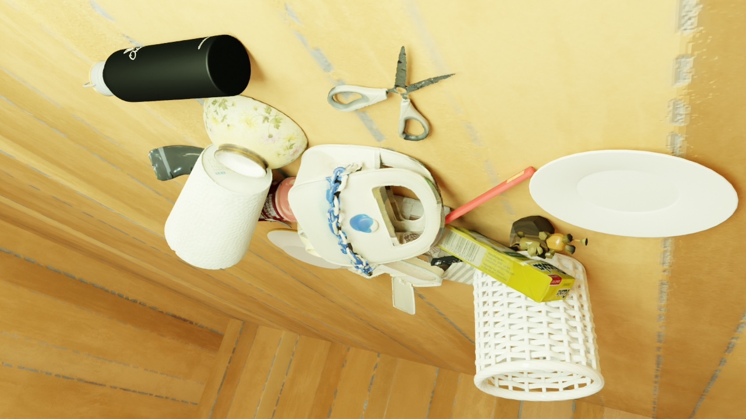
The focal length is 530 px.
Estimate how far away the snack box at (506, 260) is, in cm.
76.9
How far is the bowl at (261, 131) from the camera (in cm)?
71.0
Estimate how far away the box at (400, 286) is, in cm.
113.8
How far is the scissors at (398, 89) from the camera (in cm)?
55.9
